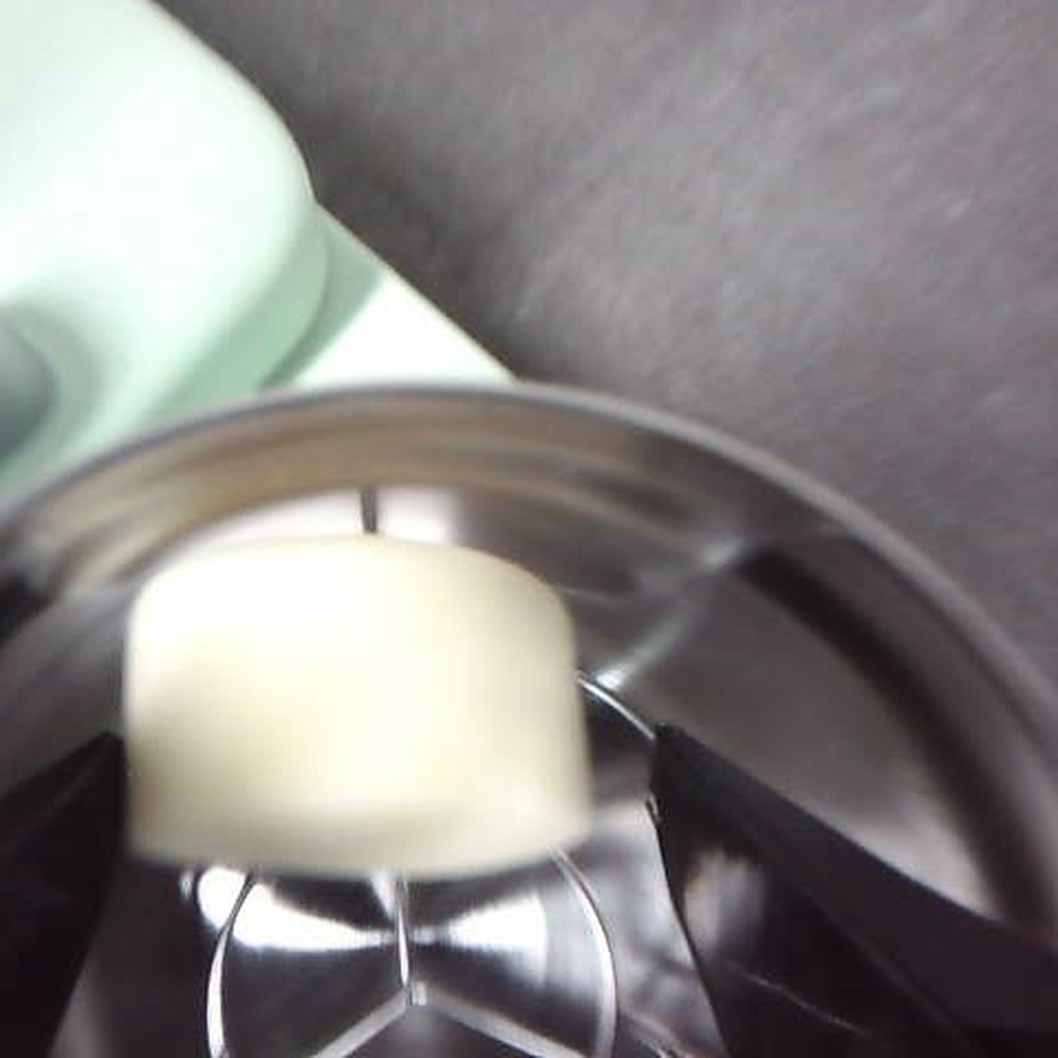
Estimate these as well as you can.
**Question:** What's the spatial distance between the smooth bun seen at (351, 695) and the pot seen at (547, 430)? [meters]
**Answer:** 0.036 m

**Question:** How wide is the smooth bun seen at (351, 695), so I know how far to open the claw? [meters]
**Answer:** 0.037 m

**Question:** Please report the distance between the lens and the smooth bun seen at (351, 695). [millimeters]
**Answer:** 108 mm

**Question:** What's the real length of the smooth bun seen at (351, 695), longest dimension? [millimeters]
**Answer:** 53 mm

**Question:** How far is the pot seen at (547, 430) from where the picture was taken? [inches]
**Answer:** 4.3 in

